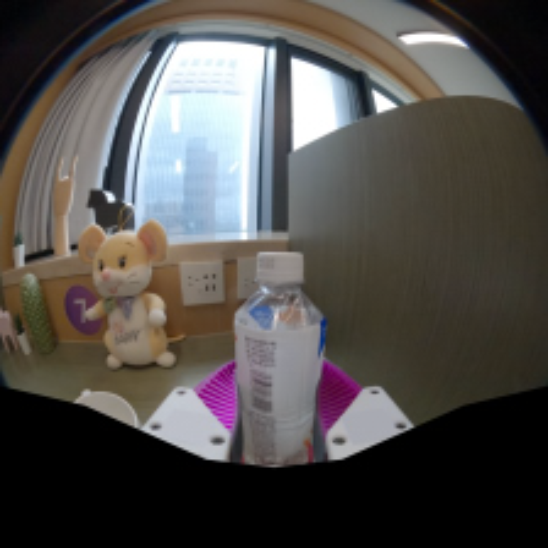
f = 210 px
Operator: 13cm — is point (182, 419) closer than that to the camera? Yes or no?
Robot: yes
Operator: What depth does the camera see point (439, 260) at?
Robot: Close to 16.3cm.
Operator: I want to know how far point (218, 424) is from the camera.
Robot: I'd estimate 7.2cm.
Operator: What depth would a depth sensor at the camera report for point (289, 304)?
Robot: 10.7cm from the camera.
Operator: Could you estimate how far point (125, 309) is from the camera?
Robot: The depth is 28.7cm.
Operator: Point (407, 250) — depth?
Robot: Approximately 20.1cm.
Operator: What's the depth to point (380, 148)?
Robot: Somewhere near 20.6cm.
